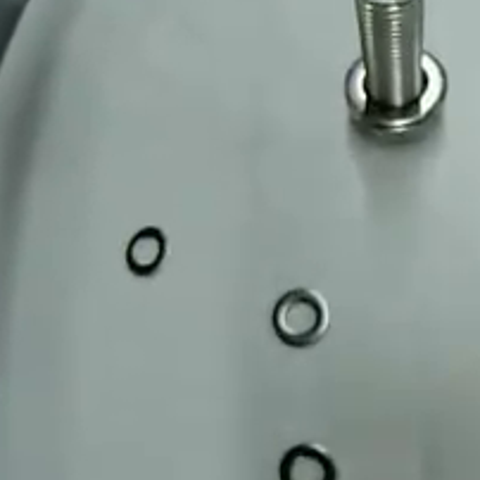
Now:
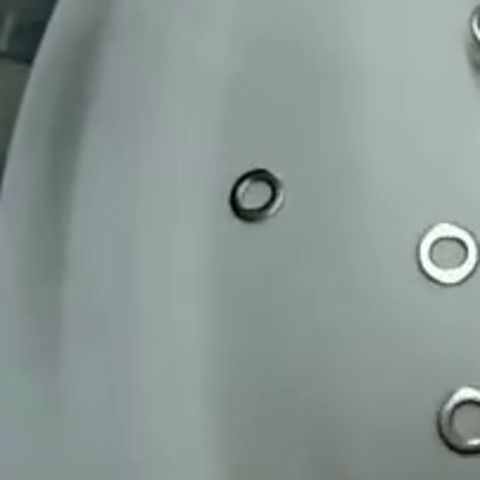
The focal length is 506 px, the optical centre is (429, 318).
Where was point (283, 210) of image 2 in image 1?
[167, 266]
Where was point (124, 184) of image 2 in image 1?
[49, 231]
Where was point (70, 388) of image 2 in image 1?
[5, 410]
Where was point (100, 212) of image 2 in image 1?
[30, 256]
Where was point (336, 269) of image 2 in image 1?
[206, 327]
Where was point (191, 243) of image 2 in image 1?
[96, 293]
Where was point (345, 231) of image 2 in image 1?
[216, 292]
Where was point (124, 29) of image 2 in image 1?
[61, 72]
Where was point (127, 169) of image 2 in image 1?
[51, 217]
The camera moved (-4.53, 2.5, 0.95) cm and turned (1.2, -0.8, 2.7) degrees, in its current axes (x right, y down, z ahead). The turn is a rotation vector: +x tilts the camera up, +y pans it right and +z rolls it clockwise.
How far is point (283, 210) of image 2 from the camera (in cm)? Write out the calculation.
In image 1: (167, 266)
Lens distortion: too large to triangulate
Depth by eye ≈ 15.7 cm
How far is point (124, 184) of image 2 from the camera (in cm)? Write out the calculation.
In image 1: (49, 231)
Lens distortion: too large to triangulate
Depth by eye ≈ 16.1 cm
